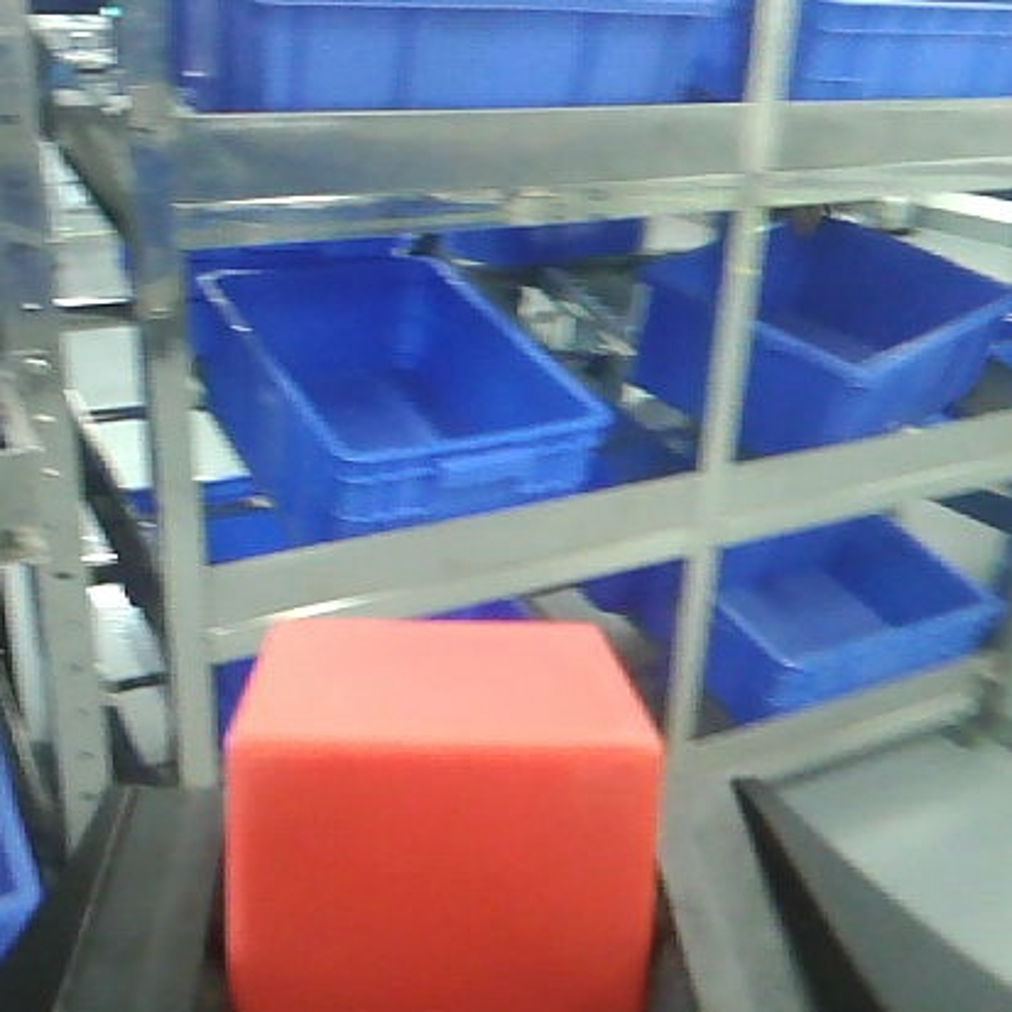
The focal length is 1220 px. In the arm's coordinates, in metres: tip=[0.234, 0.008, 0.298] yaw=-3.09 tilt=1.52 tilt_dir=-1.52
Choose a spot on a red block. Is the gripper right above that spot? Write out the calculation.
Red block: pixel (444, 873)
Where the gripper would land: (425, 843)
Error right in the picture ≈ 0.001 m
Error up in the picture ≈ -0.014 m
Picture right, in the arm's axes = (cos(yaw), sin(yaw)) = (cos(-3.09), sin(-3.09)) = (-0.999, -0.052)
Picture up, in the arm's axes = (-sin(yaw), cos(yaw)) = (0.052, -0.999)
Move = error right · picture right + error up · picture up = 0.001 · (-0.999, -0.052) + (-0.014) · (0.052, -0.999) = (-0.002, 0.014) m
Target = tip + move = (0.234, 0.008) + (-0.002, 0.014) = (0.232, 0.022) m
Length of the move = √((-0.002)² + 0.014²) = 0.014 m
Lined up (within 0.02 m)? 0.014 < 0.02, so yes
